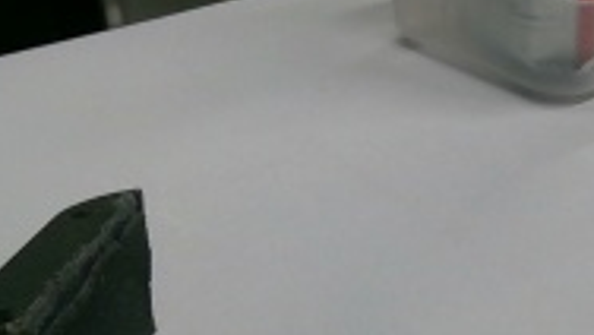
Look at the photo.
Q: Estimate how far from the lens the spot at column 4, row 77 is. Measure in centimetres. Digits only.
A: 38.8
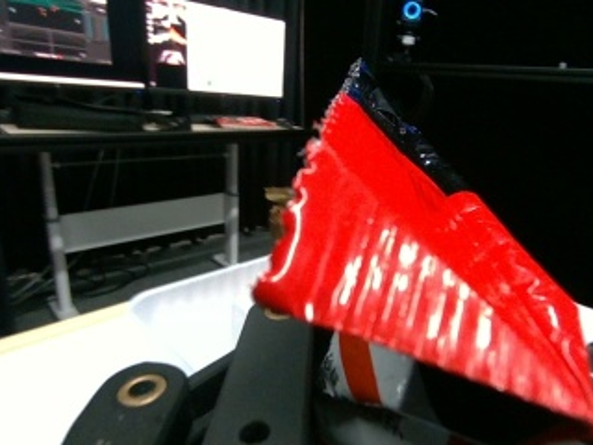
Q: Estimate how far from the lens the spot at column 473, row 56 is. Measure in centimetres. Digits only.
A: 131.9
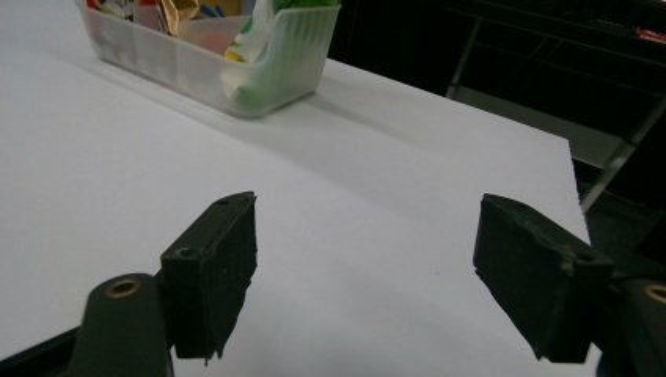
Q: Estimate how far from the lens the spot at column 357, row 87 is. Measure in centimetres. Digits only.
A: 42.1
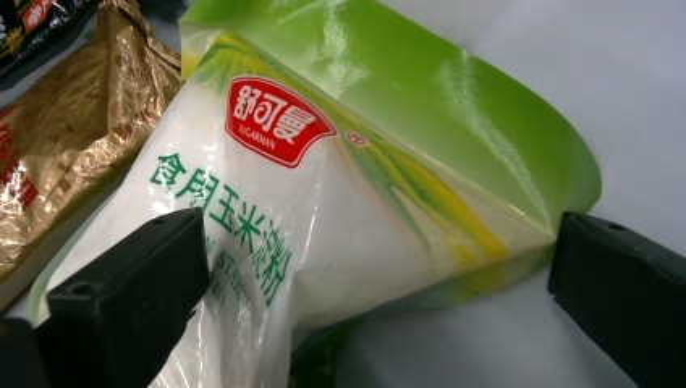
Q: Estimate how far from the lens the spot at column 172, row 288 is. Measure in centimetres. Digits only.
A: 6.7
